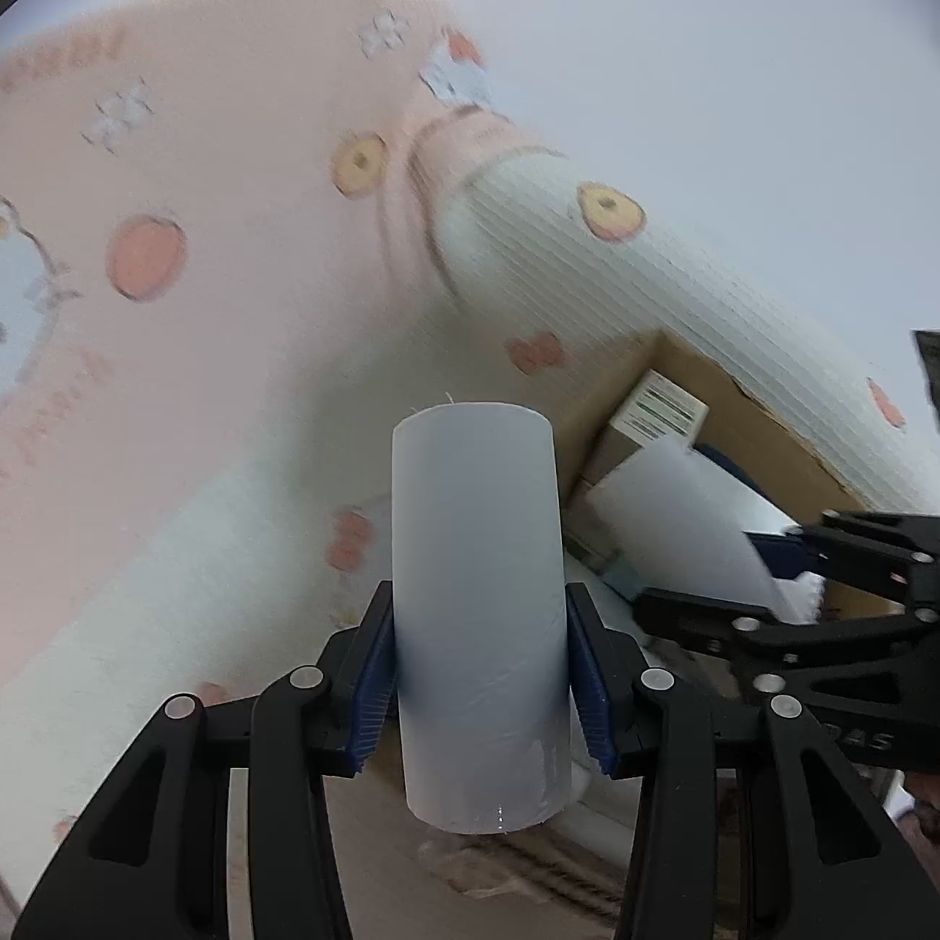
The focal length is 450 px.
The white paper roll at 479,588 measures 4.1 cm across.
